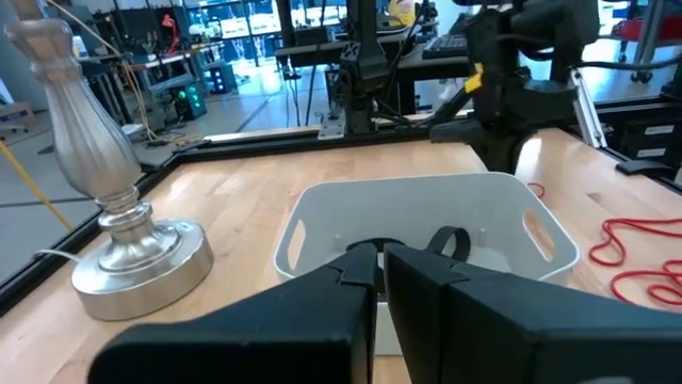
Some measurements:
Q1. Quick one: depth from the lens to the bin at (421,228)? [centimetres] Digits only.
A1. 34.0

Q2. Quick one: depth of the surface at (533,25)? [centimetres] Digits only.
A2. 34.4

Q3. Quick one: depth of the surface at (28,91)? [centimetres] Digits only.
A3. 457.8

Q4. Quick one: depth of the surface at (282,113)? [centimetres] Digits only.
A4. 357.5

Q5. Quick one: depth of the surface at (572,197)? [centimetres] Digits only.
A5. 41.0

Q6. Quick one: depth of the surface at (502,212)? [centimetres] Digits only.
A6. 31.3

